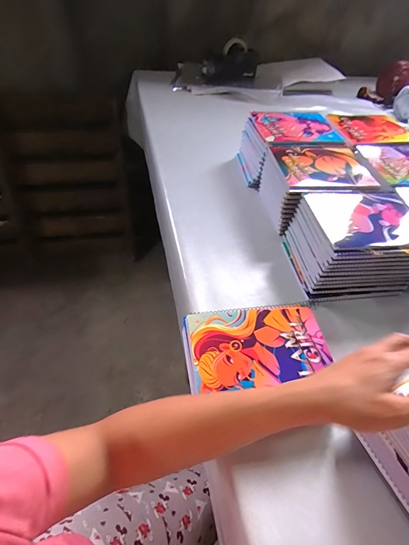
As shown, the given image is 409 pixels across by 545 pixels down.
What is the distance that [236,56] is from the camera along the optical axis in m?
1.102

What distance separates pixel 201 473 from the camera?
54.4 centimetres

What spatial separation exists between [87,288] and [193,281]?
0.976 metres

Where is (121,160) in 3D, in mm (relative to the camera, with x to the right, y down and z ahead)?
(-352, -476, 1310)

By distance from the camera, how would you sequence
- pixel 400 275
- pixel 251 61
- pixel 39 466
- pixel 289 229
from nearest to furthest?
pixel 39 466
pixel 400 275
pixel 289 229
pixel 251 61

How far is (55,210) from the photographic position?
136.0 centimetres

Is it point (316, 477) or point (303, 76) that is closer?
point (316, 477)

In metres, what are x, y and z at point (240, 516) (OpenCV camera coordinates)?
(0.041, 0.275, 0.347)

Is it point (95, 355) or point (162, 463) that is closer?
point (162, 463)

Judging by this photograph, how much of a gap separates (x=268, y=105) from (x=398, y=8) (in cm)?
74.2

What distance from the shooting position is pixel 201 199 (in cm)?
71.0

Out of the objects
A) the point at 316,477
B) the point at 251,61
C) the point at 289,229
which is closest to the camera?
the point at 316,477

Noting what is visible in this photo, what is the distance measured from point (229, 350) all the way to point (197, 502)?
11.23 inches

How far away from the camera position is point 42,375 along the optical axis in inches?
47.61

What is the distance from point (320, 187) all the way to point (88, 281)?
44.22 inches

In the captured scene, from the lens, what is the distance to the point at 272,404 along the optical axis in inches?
10.24

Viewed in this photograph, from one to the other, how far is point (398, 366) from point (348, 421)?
0.062 m

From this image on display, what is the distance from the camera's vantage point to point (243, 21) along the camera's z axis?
1175 millimetres

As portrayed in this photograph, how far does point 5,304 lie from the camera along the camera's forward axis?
4.203 ft

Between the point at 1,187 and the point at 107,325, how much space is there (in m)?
0.716

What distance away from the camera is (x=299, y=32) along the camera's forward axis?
3.628ft

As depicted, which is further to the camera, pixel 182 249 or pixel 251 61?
pixel 251 61

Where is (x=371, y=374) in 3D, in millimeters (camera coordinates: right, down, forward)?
(136, 83, 251)
